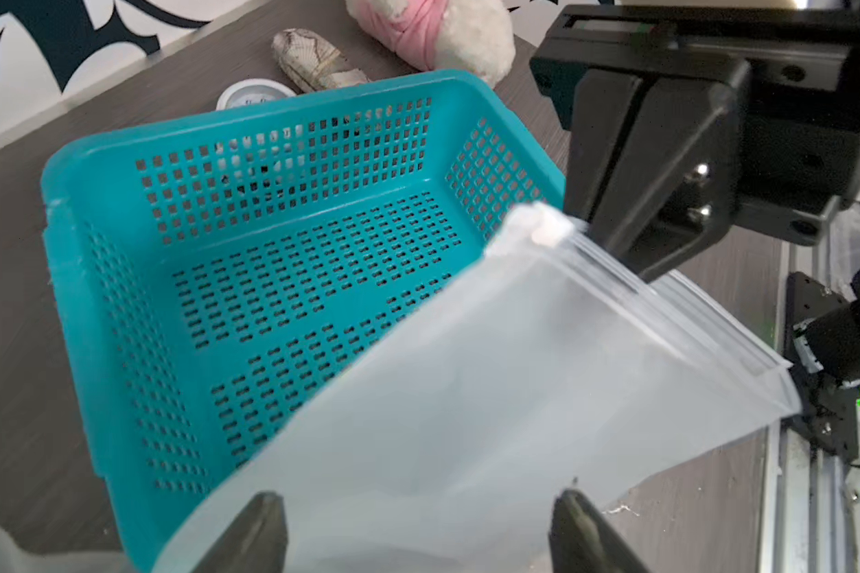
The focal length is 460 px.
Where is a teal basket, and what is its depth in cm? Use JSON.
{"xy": [248, 235], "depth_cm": 40.7}
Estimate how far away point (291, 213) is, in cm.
42.2
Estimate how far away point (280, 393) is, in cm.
34.3
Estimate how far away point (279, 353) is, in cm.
36.0
